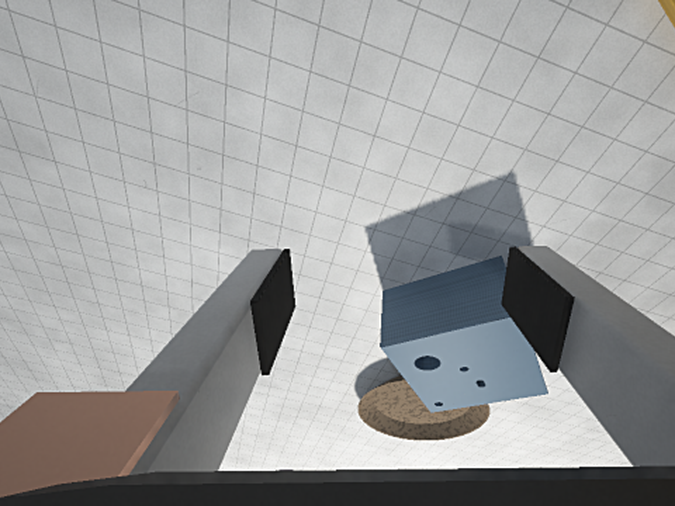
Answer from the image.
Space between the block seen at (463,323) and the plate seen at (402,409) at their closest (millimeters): 9
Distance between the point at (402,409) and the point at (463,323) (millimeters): 214
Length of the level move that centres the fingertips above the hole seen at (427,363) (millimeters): 129
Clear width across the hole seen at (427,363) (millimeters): 18
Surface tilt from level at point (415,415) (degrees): 0
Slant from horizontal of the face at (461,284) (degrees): 90
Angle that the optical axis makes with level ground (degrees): 49
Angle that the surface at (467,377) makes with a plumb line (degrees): 89
